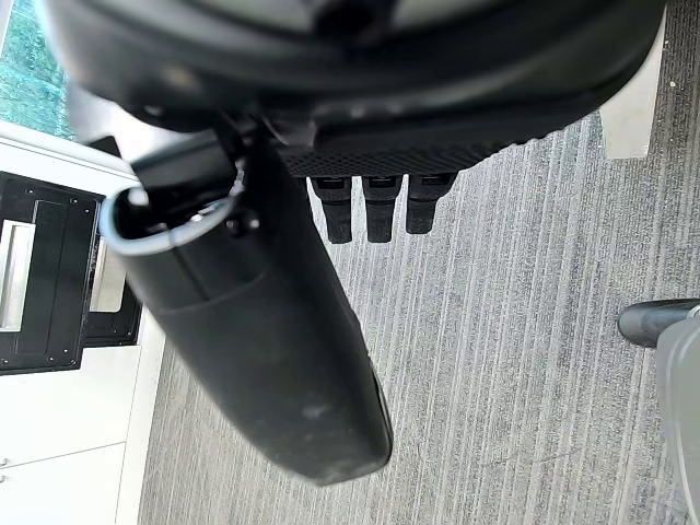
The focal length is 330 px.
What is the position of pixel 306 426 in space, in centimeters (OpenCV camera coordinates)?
(-1.1, 3.4, 7.1)

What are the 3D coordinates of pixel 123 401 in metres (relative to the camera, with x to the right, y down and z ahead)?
(-0.830, 0.476, 1.181)

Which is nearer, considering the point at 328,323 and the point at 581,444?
the point at 328,323

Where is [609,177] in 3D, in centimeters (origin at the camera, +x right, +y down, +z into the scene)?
(44.0, -15.8, 57.5)

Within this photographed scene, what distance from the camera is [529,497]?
1.998 ft

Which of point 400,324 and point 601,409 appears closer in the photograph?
point 601,409

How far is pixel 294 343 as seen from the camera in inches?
2.48

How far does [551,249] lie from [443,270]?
233mm

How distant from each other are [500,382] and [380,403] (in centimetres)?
66.1

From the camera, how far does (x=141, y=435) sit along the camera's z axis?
3.993 ft

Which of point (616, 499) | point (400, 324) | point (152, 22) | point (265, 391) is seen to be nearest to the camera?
point (152, 22)

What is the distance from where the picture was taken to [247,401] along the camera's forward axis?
0.066 m

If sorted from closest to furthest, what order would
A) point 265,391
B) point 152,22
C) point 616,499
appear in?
1. point 152,22
2. point 265,391
3. point 616,499

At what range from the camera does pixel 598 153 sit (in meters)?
0.590

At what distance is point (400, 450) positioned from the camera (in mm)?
826

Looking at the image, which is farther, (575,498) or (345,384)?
(575,498)

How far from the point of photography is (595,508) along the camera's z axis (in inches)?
21.43

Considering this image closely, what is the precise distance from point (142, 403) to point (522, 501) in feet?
4.095

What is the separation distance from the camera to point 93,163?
3.836ft

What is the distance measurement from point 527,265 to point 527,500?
17.16 inches

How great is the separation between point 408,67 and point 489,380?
2.381 ft

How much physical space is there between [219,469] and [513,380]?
94.3 cm

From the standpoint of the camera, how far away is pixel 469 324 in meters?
0.714
